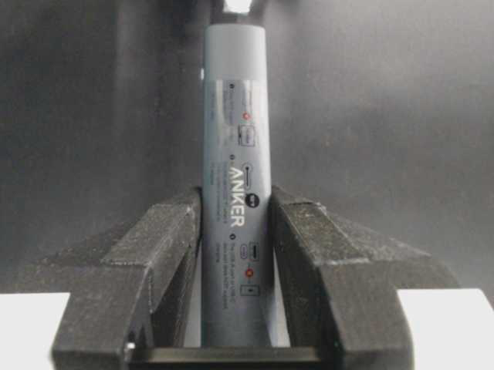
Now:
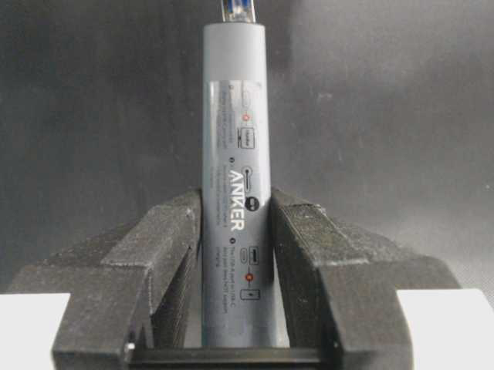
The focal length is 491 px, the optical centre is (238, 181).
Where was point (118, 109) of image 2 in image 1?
[115, 39]
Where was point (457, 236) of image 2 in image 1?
[431, 228]
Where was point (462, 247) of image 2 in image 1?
[435, 239]
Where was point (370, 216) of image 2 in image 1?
[351, 196]
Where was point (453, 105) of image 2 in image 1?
[444, 102]
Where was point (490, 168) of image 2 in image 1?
[470, 168]
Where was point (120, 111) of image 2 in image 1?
[117, 41]
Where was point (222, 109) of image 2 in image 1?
moved
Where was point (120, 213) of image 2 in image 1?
[95, 146]
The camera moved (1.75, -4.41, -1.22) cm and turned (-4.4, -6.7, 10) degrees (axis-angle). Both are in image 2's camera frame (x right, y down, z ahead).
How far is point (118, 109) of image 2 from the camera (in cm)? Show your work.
Match in image 1: (115, 39)
Lens distortion: small
With the camera's turn undone = (115, 39) rotated by (4.4, 6.7, -10) degrees = (146, 20)
Shift in y = 20 - 109 = -89 px
Pixels from centre = 20 - 181 = -161 px
Depth = (focal length * move down - pixels from centre * move ahead) / shift = (491 * (-4.41) - (-161) * (-1.22)) / (-89) = (-2165.31 - 196.42) / (-89) = -2361.73 / (-89) = 26.5 cm
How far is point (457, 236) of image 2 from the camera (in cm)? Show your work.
Match in image 1: (431, 228)
Lens distortion: small
With the camera's turn undone = (431, 228) rotated by (4.4, 6.7, -10) degrees = (502, 151)
Shift in y = 151 - 236 = -85 px
Pixels from centre = 151 - 181 = -30 px
Depth = (focal length * move down - pixels from centre * move ahead) / shift = (491 * (-4.41) - (-30) * (-1.22)) / (-85) = (-2165.31 - 36.6) / (-85) = -2201.91 / (-85) = 25.9 cm
